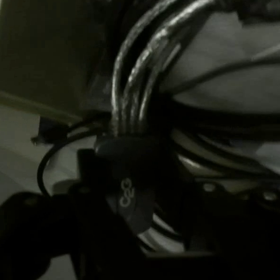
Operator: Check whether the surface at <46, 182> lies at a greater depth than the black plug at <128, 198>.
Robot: yes
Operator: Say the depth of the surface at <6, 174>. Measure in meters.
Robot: 0.449 m
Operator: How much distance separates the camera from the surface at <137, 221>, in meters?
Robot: 0.153 m
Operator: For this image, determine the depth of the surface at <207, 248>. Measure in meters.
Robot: 0.104 m
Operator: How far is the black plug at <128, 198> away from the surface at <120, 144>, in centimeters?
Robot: 2.4 cm
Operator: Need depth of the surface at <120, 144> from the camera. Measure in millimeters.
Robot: 146 mm
